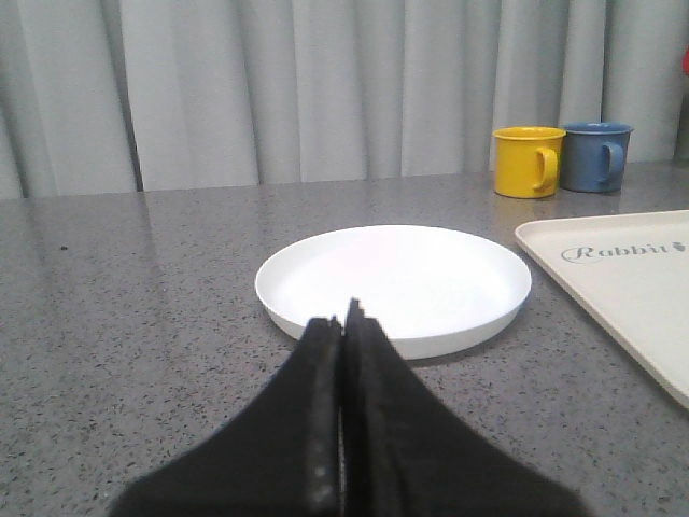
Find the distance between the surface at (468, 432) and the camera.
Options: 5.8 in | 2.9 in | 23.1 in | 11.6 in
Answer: 2.9 in
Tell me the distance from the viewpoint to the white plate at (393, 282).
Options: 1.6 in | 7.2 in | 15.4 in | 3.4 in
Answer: 15.4 in
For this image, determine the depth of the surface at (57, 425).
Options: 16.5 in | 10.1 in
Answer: 10.1 in
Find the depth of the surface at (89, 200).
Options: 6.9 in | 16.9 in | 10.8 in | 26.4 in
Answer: 26.4 in
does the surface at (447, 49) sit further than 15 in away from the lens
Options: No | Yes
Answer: Yes
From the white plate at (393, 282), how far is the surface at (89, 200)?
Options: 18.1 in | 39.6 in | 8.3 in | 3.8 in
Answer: 18.1 in
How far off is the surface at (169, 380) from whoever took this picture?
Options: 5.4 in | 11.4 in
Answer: 11.4 in
